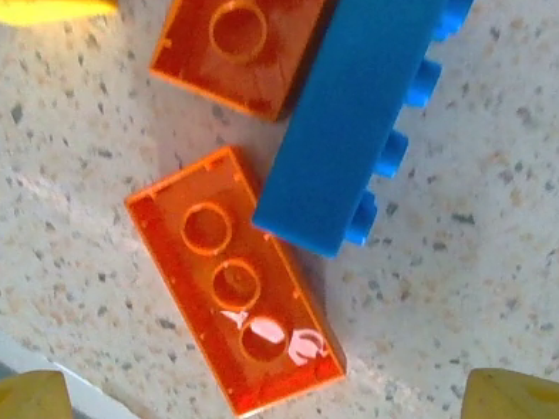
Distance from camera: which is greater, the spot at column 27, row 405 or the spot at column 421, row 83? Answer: Out of the spot at column 27, row 405 and the spot at column 421, row 83, the one further from the camera is the spot at column 421, row 83.
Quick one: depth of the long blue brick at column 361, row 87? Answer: The depth of the long blue brick at column 361, row 87 is 109 millimetres.
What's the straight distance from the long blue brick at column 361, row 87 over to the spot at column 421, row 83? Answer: The distance from the long blue brick at column 361, row 87 to the spot at column 421, row 83 is 12 millimetres.
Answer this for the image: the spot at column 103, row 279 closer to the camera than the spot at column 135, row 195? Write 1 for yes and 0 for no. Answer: 0
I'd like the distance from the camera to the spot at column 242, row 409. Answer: Looking through the camera, the spot at column 242, row 409 is about 144 millimetres away.
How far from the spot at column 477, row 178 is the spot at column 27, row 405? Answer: The spot at column 27, row 405 and the spot at column 477, row 178 sit about 111 millimetres from each other.
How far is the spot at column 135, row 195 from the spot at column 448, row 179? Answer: As the crow flies, the spot at column 135, row 195 to the spot at column 448, row 179 is 78 millimetres.
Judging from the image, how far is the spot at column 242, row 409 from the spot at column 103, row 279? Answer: The spot at column 103, row 279 lies at a distance from the spot at column 242, row 409 of about 54 millimetres.
